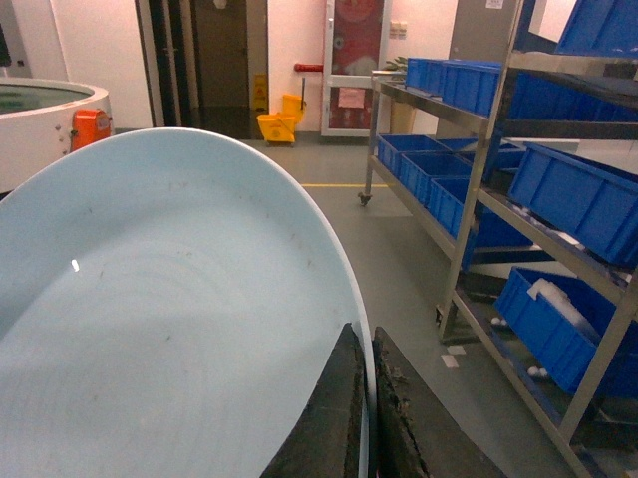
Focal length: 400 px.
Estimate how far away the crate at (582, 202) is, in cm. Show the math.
True size ≈ 18.2 cm
Opposite edges: (570, 234), (597, 164)
Size in pixels = √((597 − 570)² + (234 − 164)²) = 75 px
Depth = focal length × true size ÷ size in pixels = 400 × 18.2 ÷ 75 = 97.1 cm
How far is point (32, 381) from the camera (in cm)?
13.2
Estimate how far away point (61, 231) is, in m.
0.14
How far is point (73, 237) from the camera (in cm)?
14.3
